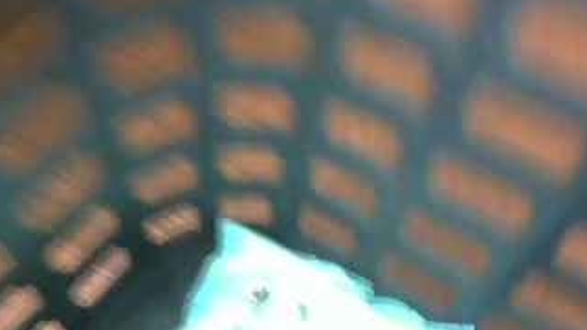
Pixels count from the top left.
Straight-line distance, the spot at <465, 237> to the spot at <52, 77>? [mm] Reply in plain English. Straight-line distance, the spot at <465, 237> to the spot at <52, 77>: 110 millimeters.
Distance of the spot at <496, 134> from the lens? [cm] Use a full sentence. In this image, the depth of the spot at <496, 134> is roughly 13.6 centimeters.
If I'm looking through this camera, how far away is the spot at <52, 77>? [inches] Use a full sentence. From the viewpoint of this photo, the spot at <52, 77> is 4.8 inches away.
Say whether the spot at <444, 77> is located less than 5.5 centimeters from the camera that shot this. no
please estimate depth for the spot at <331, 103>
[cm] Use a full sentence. Along the camera's viewing axis, the spot at <331, 103> is 15.4 centimeters out.
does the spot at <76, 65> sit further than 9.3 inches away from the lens no
